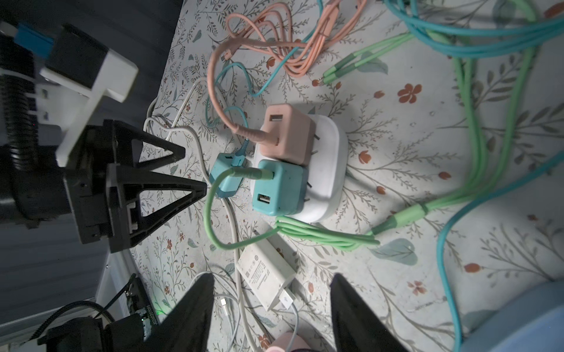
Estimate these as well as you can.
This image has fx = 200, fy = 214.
By how much should the gripper move forward to bring its tips level with the white adapter at x=267, y=273? Roughly is fine. ~8 cm
How far to go forward till I'm level with the teal plug at x=279, y=194? Roughly is fine. ~7 cm
Does the ray from the fingers go within 5 cm of the white adapter at x=267, y=273? True or false? false
